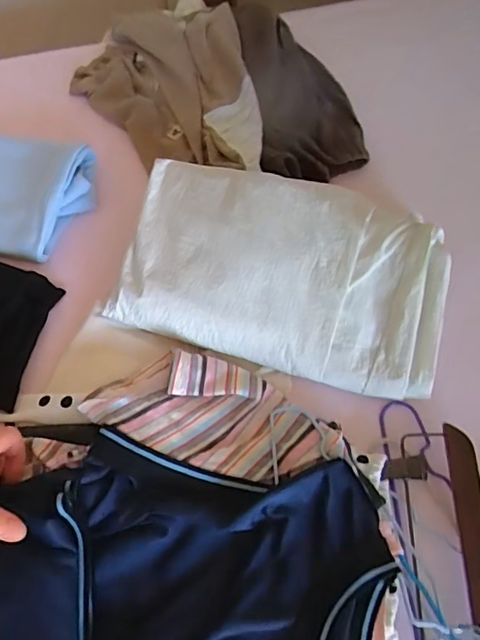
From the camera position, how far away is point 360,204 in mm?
519

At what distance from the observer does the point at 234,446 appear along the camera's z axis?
461 mm

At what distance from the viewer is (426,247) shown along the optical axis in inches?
19.60

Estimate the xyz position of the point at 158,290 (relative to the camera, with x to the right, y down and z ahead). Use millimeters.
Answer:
(-81, -30, 490)

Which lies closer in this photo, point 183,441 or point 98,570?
point 98,570

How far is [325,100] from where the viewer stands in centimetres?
65.2

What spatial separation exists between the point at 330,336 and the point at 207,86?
41.0cm

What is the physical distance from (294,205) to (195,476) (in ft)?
0.954

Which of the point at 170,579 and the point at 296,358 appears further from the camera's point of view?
the point at 296,358

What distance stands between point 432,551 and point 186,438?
23.7cm

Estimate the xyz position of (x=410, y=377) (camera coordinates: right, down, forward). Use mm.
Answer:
(166, 56, 477)

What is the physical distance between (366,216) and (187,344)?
0.757 feet

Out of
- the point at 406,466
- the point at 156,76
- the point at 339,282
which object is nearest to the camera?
the point at 406,466

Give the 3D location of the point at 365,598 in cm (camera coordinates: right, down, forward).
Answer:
(10.1, 22.5, 39.6)

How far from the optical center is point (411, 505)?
17.46 inches

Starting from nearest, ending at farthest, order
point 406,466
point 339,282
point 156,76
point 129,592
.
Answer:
point 129,592
point 406,466
point 339,282
point 156,76

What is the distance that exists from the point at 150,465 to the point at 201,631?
0.450 feet

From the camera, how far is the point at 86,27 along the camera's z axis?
1.018 metres

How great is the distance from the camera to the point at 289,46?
756 mm

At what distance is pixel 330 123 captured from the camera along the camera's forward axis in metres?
0.655

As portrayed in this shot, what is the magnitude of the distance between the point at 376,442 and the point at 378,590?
5.17 inches

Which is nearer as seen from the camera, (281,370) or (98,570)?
(98,570)

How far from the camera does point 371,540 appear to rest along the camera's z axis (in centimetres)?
41.1
